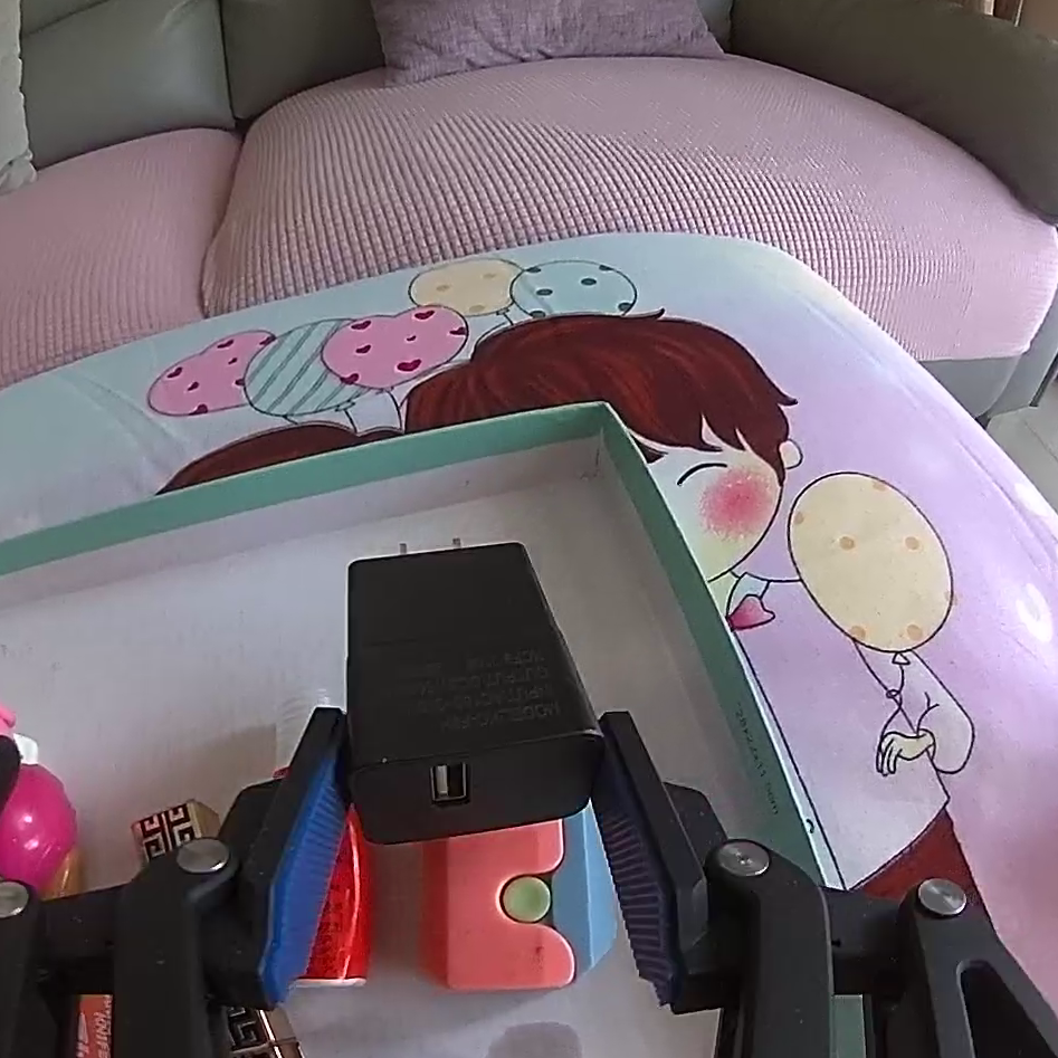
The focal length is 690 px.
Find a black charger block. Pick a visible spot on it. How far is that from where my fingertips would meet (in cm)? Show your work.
Where the fingertips would meet: pixel (469, 737), depth ≈ 12.9 cm
Black charger block: pixel (466, 704), depth ≈ 11.2 cm
Ahead = object depth − fingertip depth = 11.2 − 12.9 = -1.7 cm
Right of the fingertips ≈ -0.1 cm
Down from the fingertips ≈ -1.1 cm
Total distance = √(ahead² + right² + down²) = √((-1.7)² + (-0.1)² + (-1.1)²) = 2.0 cm
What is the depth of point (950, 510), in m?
0.198
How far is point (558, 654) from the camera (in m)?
0.119
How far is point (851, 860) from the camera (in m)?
0.137
